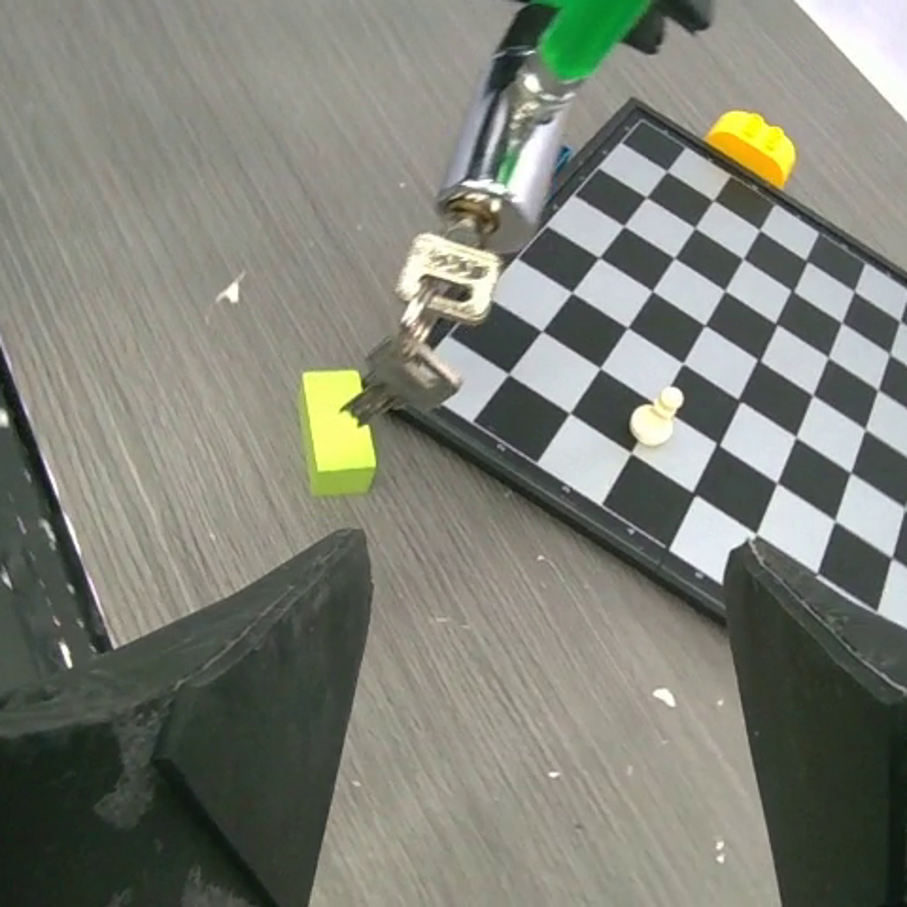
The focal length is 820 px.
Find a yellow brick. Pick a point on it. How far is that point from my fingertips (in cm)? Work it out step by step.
Where the fingertips would meet: pixel (544, 548), depth ≈ 14.9 cm
Yellow brick: pixel (337, 443), depth ≈ 34.6 cm
Ahead = object depth - fingertip depth = 34.6 - 14.9 = 19.7 cm
Right of the fingertips ≈ -9.2 cm
Down from the fingertips ≈ -2.2 cm
Distance = sqrt(ahead^2 + right^2 + down^2) = sqrt(19.7^2 + (-9.2)^2 + (-2.2)^2) = 21.9 cm
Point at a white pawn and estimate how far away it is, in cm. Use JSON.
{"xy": [654, 414], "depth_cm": 39.8}
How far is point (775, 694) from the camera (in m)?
0.111
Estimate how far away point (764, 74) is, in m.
0.671
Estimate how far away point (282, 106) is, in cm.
47.1
